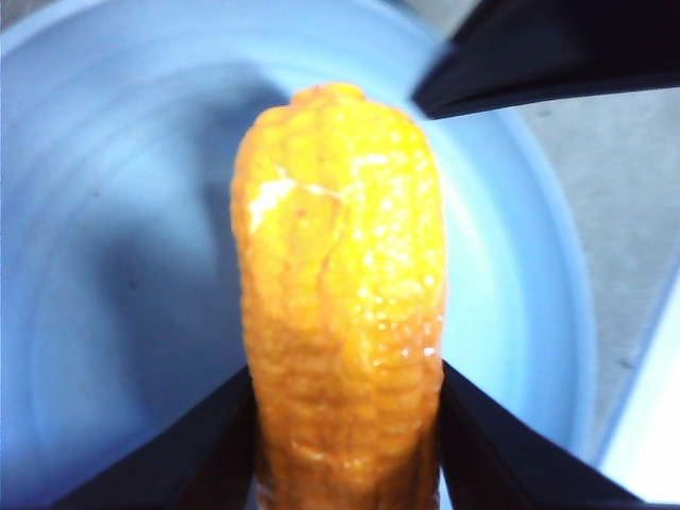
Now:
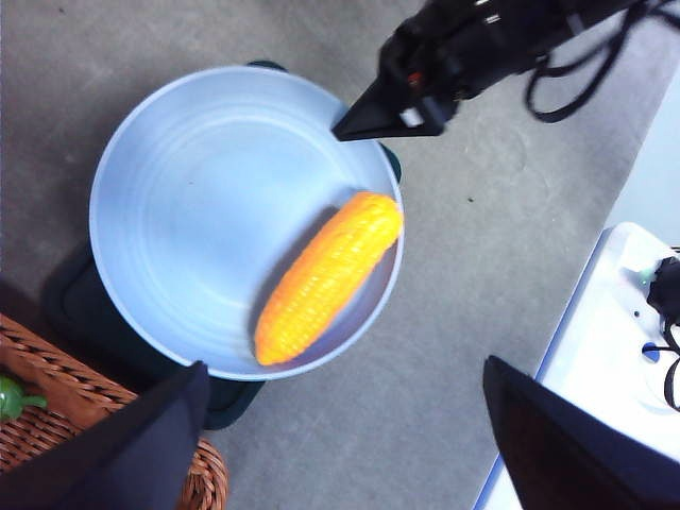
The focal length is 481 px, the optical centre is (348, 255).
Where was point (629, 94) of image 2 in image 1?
out of view
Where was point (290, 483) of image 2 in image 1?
out of view
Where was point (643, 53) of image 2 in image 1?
out of view
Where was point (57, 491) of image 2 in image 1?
on the gripper
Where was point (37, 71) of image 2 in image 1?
out of view
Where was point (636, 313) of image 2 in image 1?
out of view
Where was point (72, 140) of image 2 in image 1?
out of view
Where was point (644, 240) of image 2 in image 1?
out of view
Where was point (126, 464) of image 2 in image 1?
on the gripper
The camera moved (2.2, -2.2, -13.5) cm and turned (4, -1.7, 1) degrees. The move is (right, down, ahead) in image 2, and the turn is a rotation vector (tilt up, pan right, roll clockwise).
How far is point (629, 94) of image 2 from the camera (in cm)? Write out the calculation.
Match in image 1: out of view, so can't triangulate
Estimated depth ≈ 52.1 cm
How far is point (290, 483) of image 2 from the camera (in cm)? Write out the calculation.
Match in image 1: out of view, so can't triangulate
Estimated depth ≈ 35.8 cm
